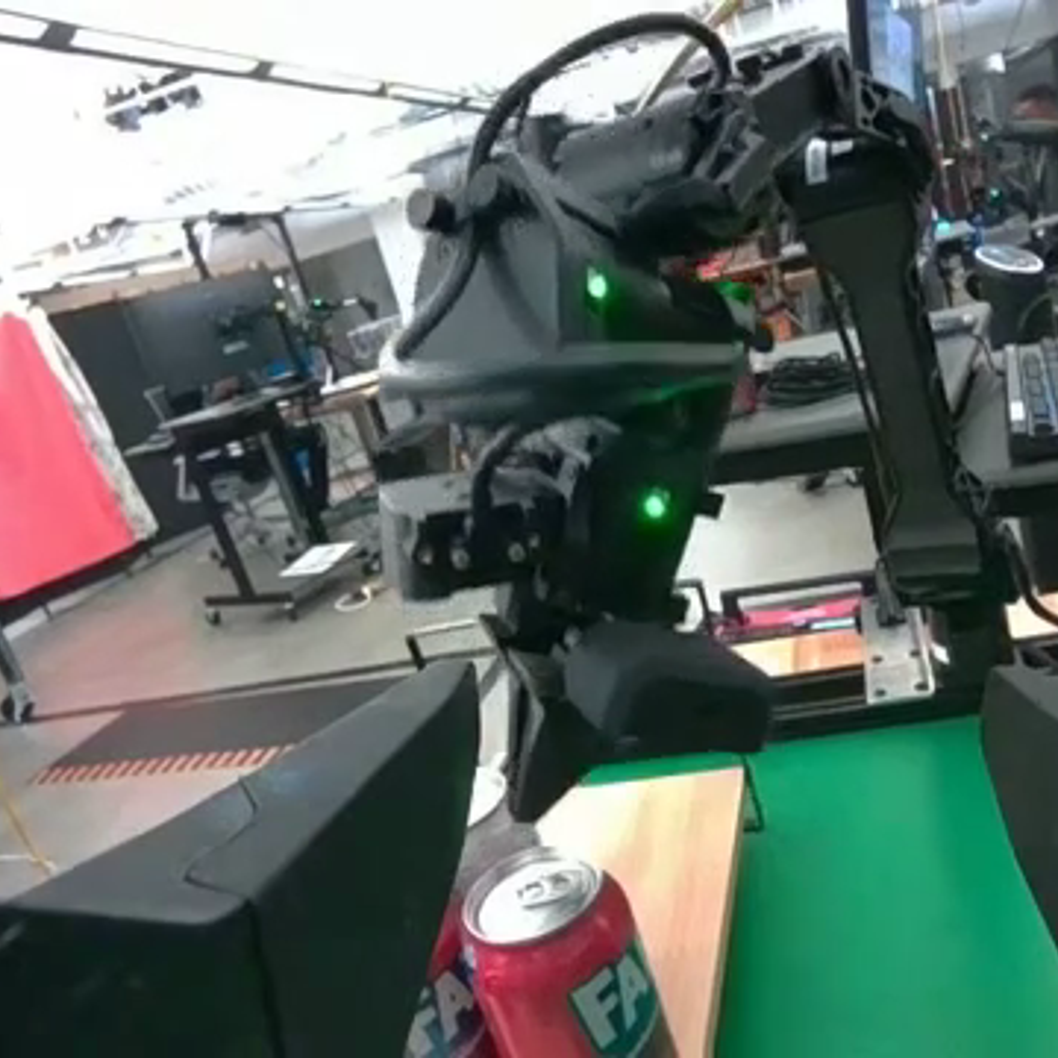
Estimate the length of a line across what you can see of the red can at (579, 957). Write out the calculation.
Actual size ≈ 6.1 cm
Edges: (476, 987), (640, 940)
Size in the image = sqrt((640 - 476)^2 + (987 - 940)^2) = 171 px
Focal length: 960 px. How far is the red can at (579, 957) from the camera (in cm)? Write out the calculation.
Depth = focal length * actual size / size in the image = 960 * 6.1 / 171 = 34.2 cm
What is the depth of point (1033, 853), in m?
0.095
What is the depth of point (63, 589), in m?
5.200
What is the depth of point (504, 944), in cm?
33.5
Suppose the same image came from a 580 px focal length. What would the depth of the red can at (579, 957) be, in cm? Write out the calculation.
Depth = focal length * actual size / size in the image = 580 * 6.1 / 171 = 20.7 cm
